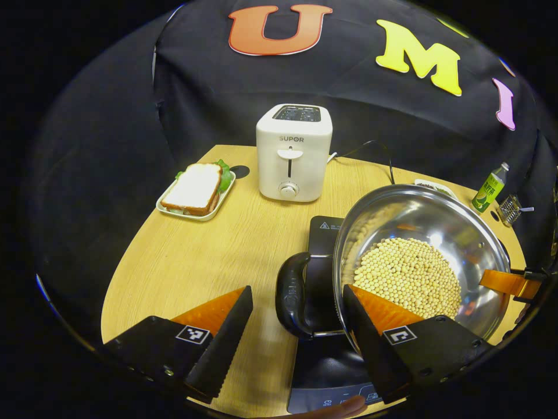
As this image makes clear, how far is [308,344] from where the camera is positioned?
0.131 meters

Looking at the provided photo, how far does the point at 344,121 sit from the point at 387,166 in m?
0.200

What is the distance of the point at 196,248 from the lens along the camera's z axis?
257mm

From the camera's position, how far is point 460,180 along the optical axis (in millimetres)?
499

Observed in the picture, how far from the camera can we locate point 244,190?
357 mm

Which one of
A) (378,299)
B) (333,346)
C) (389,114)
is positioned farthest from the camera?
(389,114)

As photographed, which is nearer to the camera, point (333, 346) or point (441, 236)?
point (333, 346)

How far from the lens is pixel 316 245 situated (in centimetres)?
22.2

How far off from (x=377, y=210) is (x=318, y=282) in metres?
0.112

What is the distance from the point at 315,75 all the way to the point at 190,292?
0.596 m

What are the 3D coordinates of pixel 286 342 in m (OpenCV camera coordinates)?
(0.002, 0.170, 0.160)

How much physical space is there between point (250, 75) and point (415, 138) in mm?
564

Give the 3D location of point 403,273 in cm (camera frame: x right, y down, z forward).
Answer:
(14.1, 8.4, 16.8)

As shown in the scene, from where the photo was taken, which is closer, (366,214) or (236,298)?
(236,298)

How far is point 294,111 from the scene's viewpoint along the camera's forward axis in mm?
315

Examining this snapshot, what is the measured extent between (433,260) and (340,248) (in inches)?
6.51

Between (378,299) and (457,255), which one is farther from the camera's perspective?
(457,255)

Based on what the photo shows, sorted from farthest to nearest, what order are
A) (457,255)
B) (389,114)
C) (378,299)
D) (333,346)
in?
(389,114) > (457,255) > (333,346) > (378,299)

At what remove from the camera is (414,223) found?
0.202m

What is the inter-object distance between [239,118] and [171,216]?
386 mm

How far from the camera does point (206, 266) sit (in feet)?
0.773

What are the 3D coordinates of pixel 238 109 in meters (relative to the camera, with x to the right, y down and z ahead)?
(-0.132, -0.336, 0.474)

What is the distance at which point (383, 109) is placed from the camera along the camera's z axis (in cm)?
41.5
